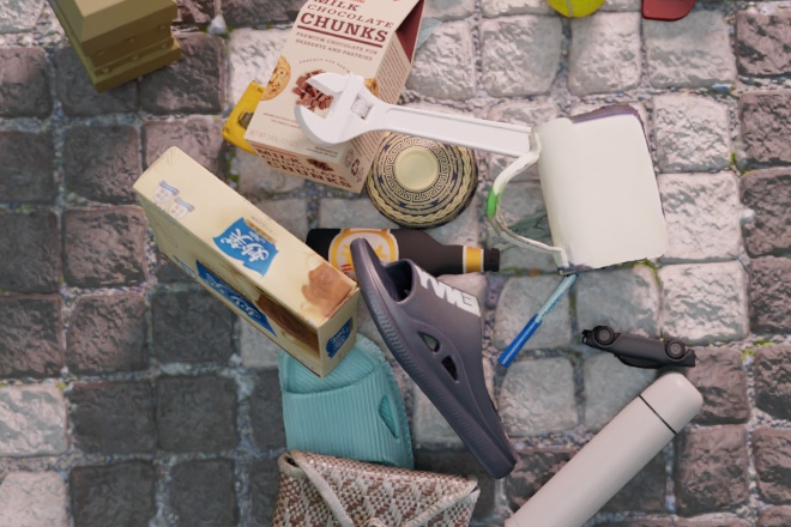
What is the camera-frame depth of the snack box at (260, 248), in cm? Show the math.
Edges: (138, 176), (355, 343)
Real size parallel to the image plane ≈ 24.5 cm
Apparent size = √((355 - 138)² + (343 - 176)²) = 274 px
Focal length ≈ 1100 px
Distance from the camera = focal length · real size / apparent size = 1100 · 24.5 / 274 = 98.4 cm
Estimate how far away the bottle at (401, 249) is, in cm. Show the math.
Edges: (311, 248), (499, 250)
Real size parallel to the image plane ≈ 18.0 cm
Apparent size = √((499 - 311)² + (250 - 248)²) = 188 px
Distance from the camera = focal length · real size / apparent size = 1100 · 18.0 / 188 = 105.3 cm
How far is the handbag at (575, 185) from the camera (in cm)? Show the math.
Edges: (486, 200), (661, 200)
Real size parallel to the image plane ≈ 16.3 cm
Apparent size = 661 - 486 = 175 px
Distance from the camera = focal length · real size / apparent size = 1100 · 16.3 / 175 = 102.5 cm
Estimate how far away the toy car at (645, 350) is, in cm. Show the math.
Edges: (582, 339), (695, 361)
Real size parallel to the image plane ≈ 11.1 cm
Apparent size = √((695 - 582)² + (361 - 339)²) = 115 px
Distance from the camera = focal length · real size / apparent size = 1100 · 11.1 / 115 = 106.2 cm
